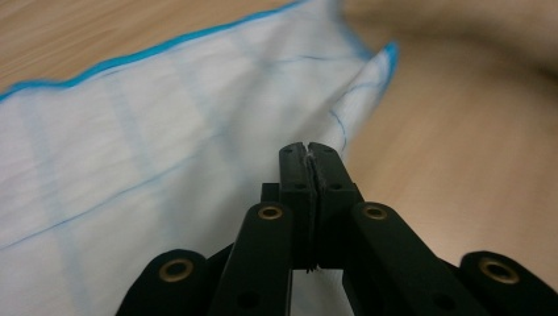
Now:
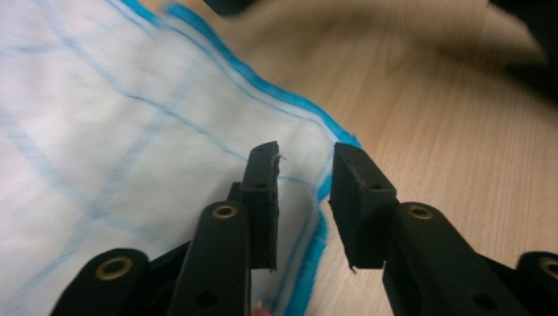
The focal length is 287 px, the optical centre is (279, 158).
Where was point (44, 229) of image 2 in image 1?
hidden
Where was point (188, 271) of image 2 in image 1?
on the gripper
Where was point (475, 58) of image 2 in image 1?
out of view
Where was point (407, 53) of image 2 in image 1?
out of view
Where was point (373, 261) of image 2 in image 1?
on the gripper
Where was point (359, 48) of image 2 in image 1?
[515, 99]
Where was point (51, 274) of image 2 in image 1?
hidden
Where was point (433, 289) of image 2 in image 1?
on the gripper
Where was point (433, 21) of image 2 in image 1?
out of view
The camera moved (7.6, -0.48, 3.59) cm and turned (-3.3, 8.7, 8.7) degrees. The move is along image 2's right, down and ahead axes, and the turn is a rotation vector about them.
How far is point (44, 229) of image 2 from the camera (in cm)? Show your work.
In image 1: hidden, so can't triangulate
Estimated depth ≈ 11.5 cm
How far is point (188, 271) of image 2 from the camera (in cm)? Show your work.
In image 1: it moves with the camera, so can't triangulate
Estimated depth ≈ 5.3 cm
